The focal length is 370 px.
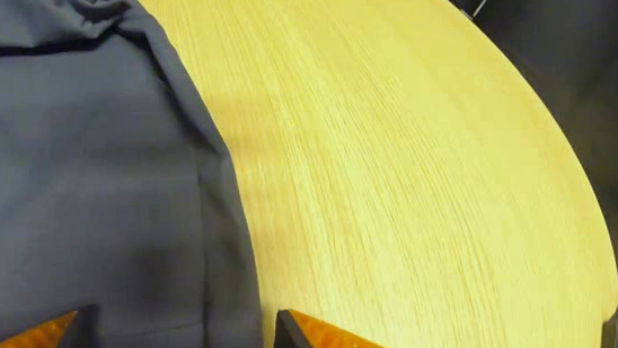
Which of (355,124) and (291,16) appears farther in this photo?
(291,16)

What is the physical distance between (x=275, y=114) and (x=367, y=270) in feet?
0.393

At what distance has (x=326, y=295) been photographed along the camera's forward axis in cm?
16.9

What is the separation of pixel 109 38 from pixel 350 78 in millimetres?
187

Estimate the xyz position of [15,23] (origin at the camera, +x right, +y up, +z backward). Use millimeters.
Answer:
(-209, 135, -182)

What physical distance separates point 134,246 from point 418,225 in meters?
0.158

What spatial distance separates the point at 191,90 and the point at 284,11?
16.3 centimetres

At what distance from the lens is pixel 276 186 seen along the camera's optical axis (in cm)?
19.6

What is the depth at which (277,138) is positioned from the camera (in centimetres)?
21.6

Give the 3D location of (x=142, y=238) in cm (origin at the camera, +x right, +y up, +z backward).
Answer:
(-7.8, -3.6, -15.6)

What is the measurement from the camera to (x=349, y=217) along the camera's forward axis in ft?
0.648

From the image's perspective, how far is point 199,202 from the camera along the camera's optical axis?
176 millimetres

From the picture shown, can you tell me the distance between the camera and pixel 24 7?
0.584 feet

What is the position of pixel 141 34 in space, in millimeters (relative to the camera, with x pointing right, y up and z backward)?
(-113, 116, -221)

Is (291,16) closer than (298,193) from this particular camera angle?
No

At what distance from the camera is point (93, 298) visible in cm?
13.2

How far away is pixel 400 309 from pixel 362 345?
0.062 m

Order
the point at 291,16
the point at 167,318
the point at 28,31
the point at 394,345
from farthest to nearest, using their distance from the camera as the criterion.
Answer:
1. the point at 291,16
2. the point at 28,31
3. the point at 394,345
4. the point at 167,318

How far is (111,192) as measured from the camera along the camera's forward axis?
16.3cm

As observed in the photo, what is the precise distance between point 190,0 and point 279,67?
130mm

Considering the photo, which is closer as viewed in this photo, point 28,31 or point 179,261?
point 179,261

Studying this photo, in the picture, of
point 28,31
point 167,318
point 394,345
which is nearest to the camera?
point 167,318

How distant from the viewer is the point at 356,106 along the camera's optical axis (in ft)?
0.821
